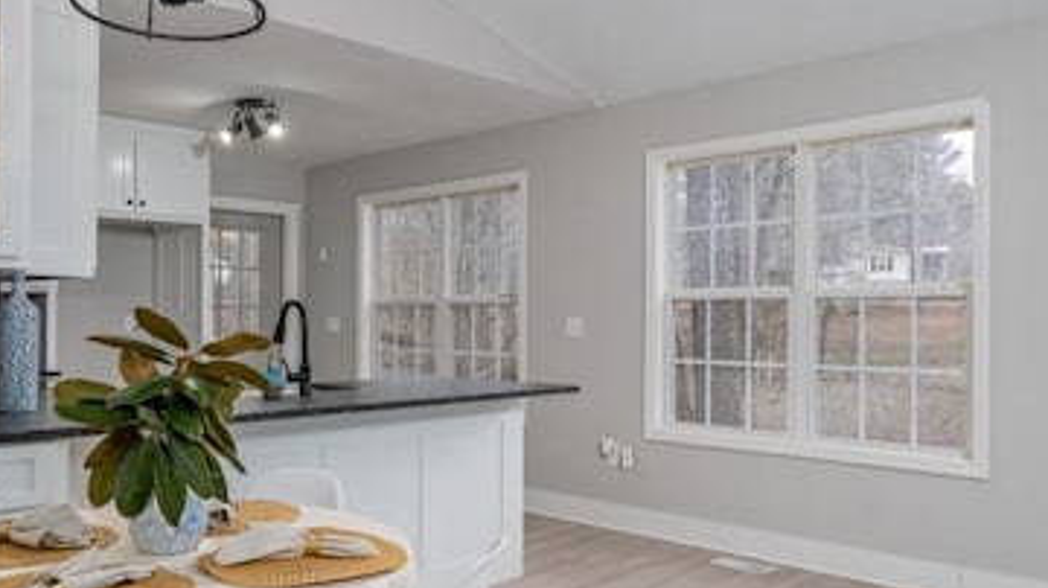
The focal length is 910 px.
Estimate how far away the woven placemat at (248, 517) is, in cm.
207.6
